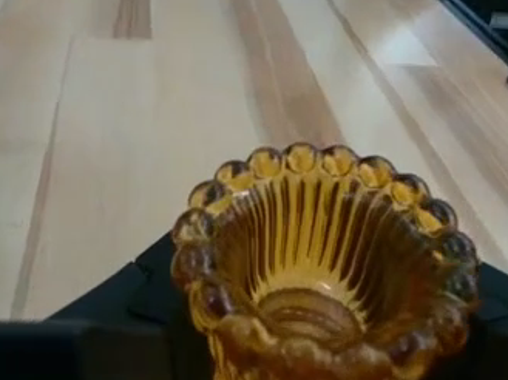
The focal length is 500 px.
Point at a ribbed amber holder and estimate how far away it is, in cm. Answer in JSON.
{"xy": [325, 263], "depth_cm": 9.0}
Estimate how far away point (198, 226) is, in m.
0.08
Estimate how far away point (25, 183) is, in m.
0.20
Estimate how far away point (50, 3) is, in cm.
32.2
